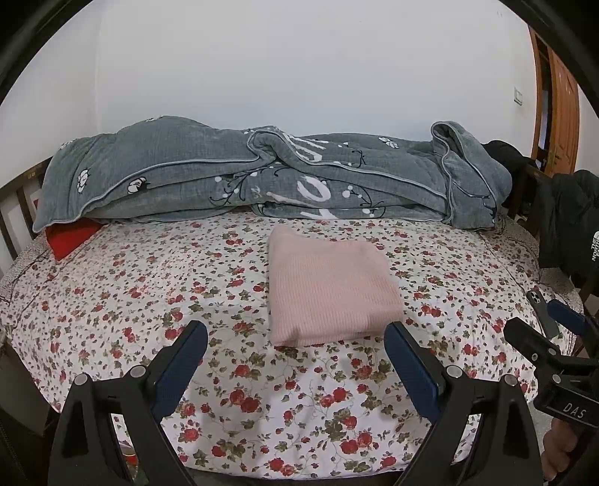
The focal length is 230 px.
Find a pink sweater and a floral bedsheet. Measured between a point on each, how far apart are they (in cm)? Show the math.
Pink sweater: pixel (329, 291), depth: about 33.0 cm
Floral bedsheet: pixel (262, 411), depth: about 23.9 cm
Difference across the image: about 16.8 cm
Depth difference = 33.0 - 23.9 = 9.1 cm
Distance = sqrt(difference across the image^2 + depth difference^2) = sqrt(16.8^2 + 9.1^2) = 19.1 cm
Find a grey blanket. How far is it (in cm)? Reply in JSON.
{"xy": [165, 168], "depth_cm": 51.7}
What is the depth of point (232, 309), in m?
0.366
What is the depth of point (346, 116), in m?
0.776
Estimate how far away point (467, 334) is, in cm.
29.3
